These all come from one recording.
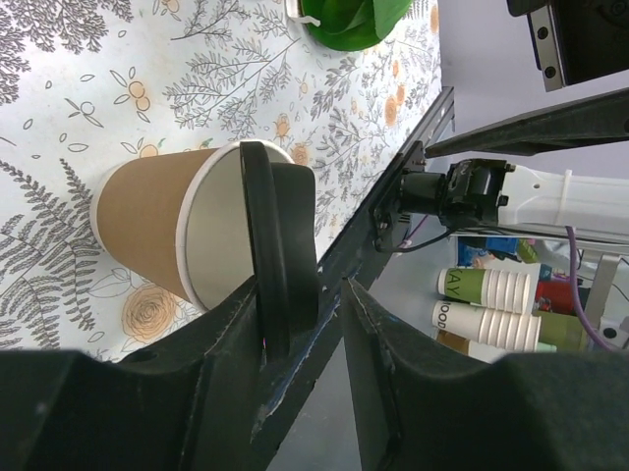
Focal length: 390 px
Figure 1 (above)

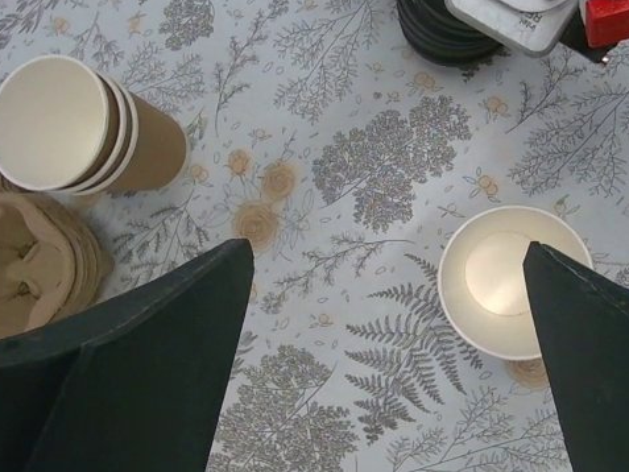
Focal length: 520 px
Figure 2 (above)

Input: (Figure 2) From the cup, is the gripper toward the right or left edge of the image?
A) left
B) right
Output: B) right
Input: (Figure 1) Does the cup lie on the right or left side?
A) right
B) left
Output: B) left
